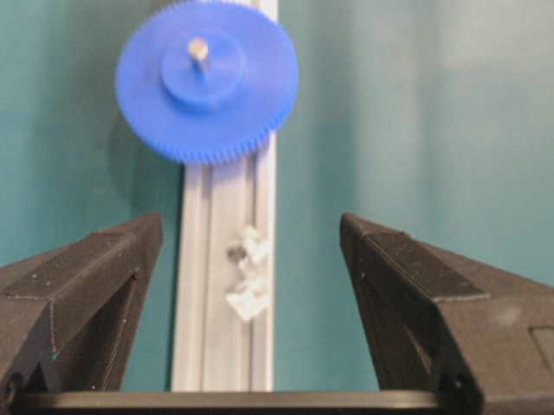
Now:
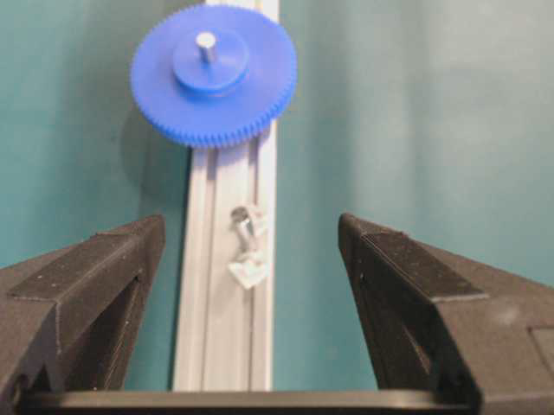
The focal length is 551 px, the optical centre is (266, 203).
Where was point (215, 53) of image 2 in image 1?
[209, 60]
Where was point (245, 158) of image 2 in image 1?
[242, 175]
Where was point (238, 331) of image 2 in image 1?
[237, 368]
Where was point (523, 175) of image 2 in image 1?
[541, 191]
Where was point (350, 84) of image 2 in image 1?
[355, 84]
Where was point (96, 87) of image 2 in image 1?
[79, 87]
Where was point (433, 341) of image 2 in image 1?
on the gripper
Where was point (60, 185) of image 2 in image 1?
[43, 199]
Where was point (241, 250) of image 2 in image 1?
[239, 278]
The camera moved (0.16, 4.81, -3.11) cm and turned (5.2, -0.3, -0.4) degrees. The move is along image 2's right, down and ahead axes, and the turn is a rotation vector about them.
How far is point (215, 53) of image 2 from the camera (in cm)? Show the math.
Same point in image 1: (209, 60)
Lens distortion: small
Without the rotation = (209, 60) rotated by (-5.2, 0.3, 0.4) degrees = (214, 112)
Disparity in y = 112 - 53 = 59 px
Pixels from centre = 112 - 203 = -91 px
Depth = (focal length * move down - pixels from centre * move ahead) / disparity = (551 * 4.81 - (-91) * (-3.11)) / 59 = (2650.31 - 283.01) / 59 = 2367.3 / 59 = 40.1 cm
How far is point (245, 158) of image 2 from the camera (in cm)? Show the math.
Same point in image 1: (242, 175)
Lens distortion: small
Without the rotation = (242, 175) rotated by (-5.2, 0.3, 0.4) degrees = (245, 225)
Disparity in y = 225 - 158 = 67 px
Pixels from centre = 225 - 203 = 22 px
Depth = (focal length * move down - pixels from centre * move ahead) / disparity = (551 * 4.81 - 22 * (-3.11)) / 67 = (2650.31 - (-68.42)) / 67 = 2718.73 / 67 = 40.6 cm
